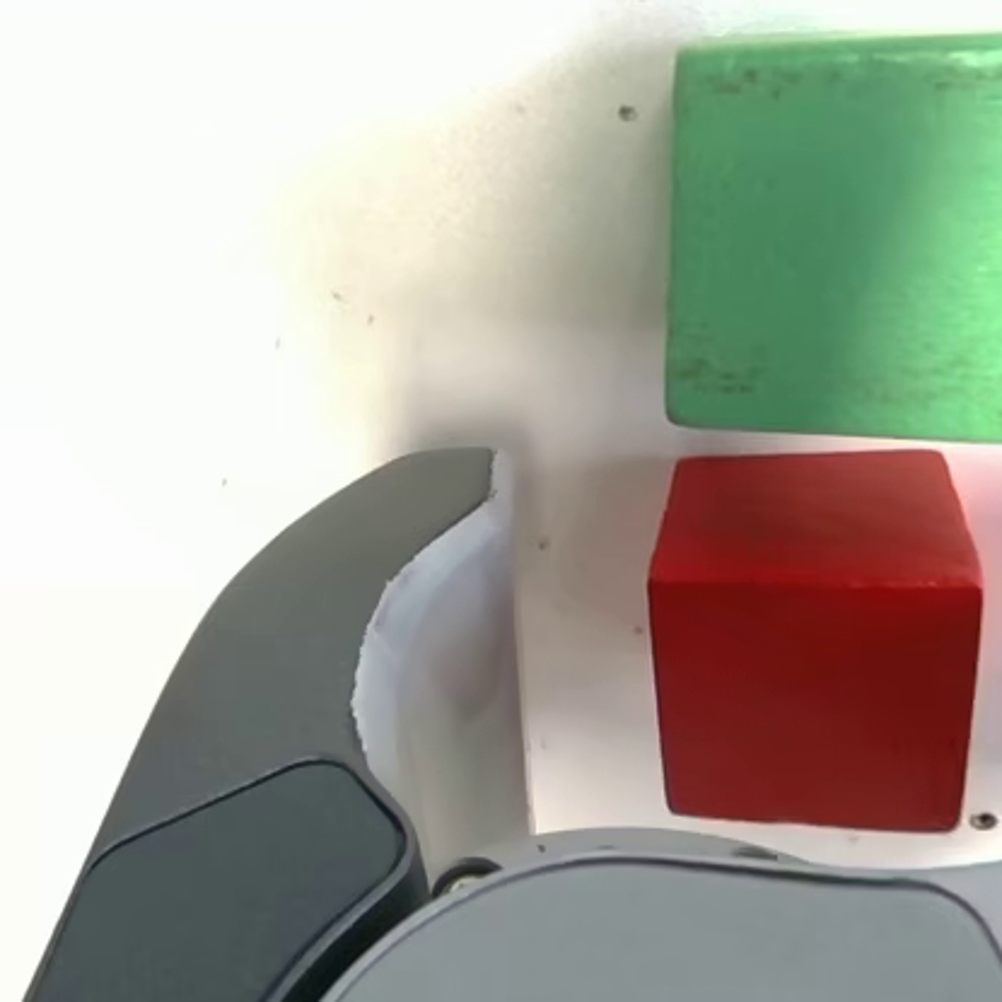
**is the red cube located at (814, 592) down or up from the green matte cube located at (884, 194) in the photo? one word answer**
down

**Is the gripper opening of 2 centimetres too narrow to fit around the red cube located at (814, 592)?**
yes

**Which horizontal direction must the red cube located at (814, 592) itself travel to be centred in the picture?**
left

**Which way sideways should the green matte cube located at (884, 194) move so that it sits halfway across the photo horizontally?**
left

